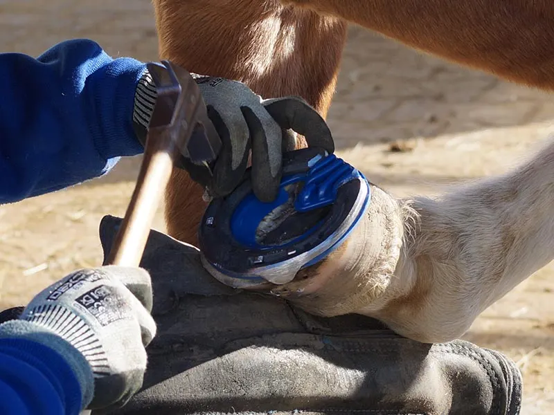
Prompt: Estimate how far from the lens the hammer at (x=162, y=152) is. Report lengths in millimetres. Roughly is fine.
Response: Approximately 1016 millimetres

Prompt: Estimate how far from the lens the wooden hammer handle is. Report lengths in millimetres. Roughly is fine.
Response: Approximately 976 millimetres

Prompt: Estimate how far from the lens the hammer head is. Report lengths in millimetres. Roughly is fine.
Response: Approximately 1047 millimetres

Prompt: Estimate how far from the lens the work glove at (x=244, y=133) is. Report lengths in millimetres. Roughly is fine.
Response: Approximately 1109 millimetres

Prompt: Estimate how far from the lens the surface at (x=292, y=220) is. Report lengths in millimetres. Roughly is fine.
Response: Approximately 1111 millimetres

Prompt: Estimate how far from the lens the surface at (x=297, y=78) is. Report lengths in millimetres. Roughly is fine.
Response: Approximately 1387 millimetres

